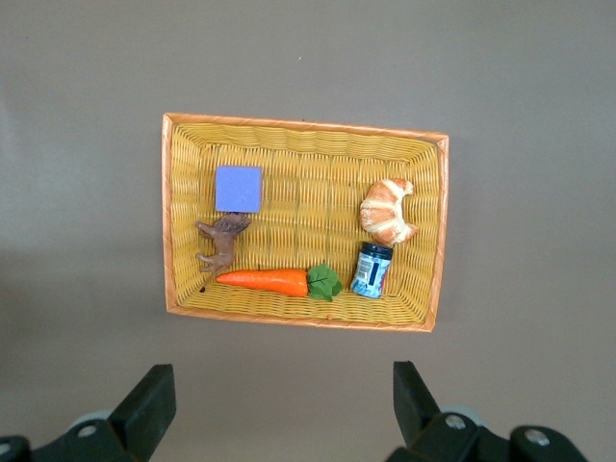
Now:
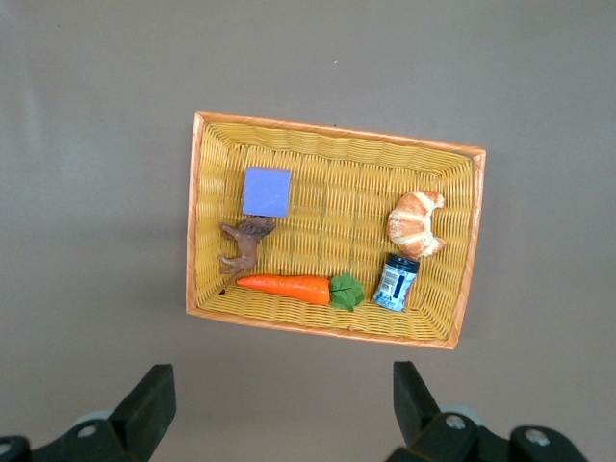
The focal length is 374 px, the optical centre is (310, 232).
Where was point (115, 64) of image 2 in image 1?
[85, 72]
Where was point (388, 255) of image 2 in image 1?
[363, 244]
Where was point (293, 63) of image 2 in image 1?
[258, 61]
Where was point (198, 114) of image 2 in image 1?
[166, 115]
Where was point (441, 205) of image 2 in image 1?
[410, 192]
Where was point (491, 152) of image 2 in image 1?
[456, 137]
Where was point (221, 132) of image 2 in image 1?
[191, 132]
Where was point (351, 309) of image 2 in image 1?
[330, 299]
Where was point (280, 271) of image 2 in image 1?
[258, 266]
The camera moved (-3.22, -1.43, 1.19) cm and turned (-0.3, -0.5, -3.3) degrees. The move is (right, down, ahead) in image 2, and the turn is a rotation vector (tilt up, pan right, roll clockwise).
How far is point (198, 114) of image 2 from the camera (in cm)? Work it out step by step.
In image 1: (166, 115)
Lens distortion: small
With the camera's turn undone = (166, 115) rotated by (0.3, 0.5, 3.3) degrees = (176, 105)
Shift in x = 176 - 198 = -22 px
Pixels from centre = 176 - 310 = -134 px
Depth = (focal length · move right - pixels from centre · move ahead) / shift = (374 · (-3.22) - (-134) · 1.19) / (-22) = (-1204.28 - (-159.46)) / (-22) = -1044.82 / (-22) = 47.5 cm
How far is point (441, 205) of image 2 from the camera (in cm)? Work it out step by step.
In image 1: (410, 192)
Lens distortion: small
With the camera's turn undone = (410, 192) rotated by (0.3, 0.5, 3.3) degrees = (416, 196)
Shift in x = 416 - 441 = -25 px
Pixels from centre = 416 - 310 = 106 px
Depth = (focal length · move right - pixels from centre · move ahead) / shift = (374 · (-3.22) - 106 · 1.19) / (-25) = (-1204.28 - 126.14) / (-25) = -1330.42 / (-25) = 53.2 cm
